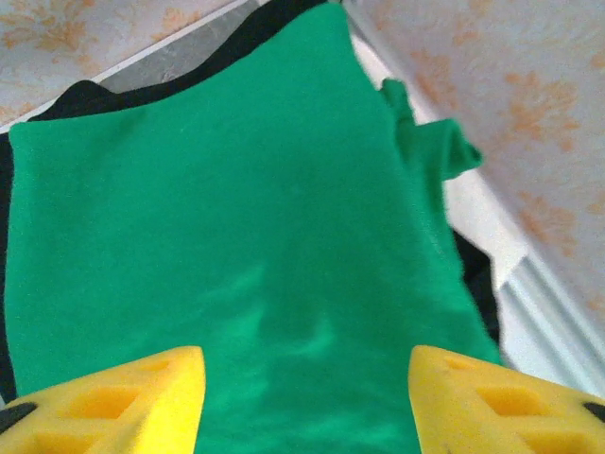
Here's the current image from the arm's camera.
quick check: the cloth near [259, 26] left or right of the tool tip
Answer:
Left, no doubt.
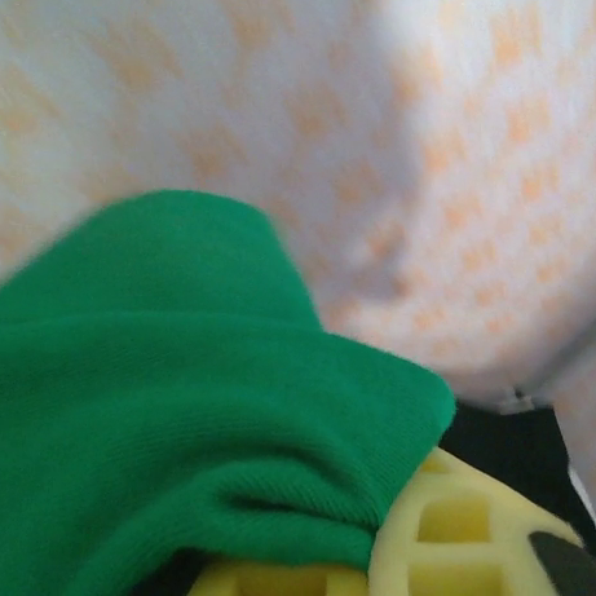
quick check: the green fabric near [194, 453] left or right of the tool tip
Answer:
Left, no doubt.
